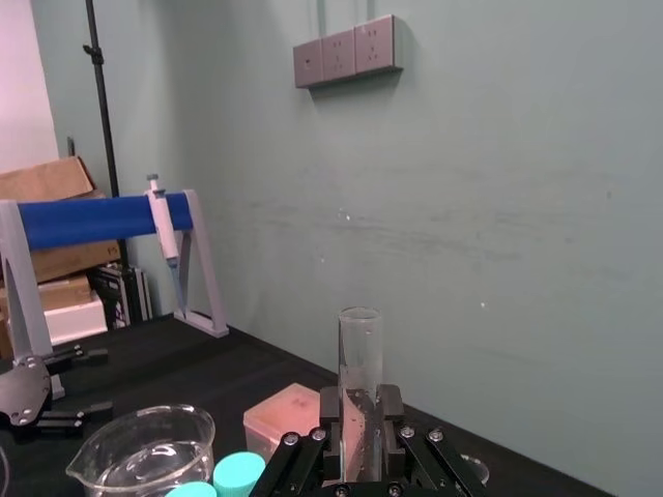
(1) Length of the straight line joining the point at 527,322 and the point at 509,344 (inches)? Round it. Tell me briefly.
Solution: About 2 inches, straight-line.
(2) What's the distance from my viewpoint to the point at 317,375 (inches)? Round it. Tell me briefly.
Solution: Estimated at 25 inches.
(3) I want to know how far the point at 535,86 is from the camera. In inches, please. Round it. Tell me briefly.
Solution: Somewhere near 24 inches.
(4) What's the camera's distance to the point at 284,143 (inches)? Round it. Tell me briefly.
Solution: Depth: 40 inches.
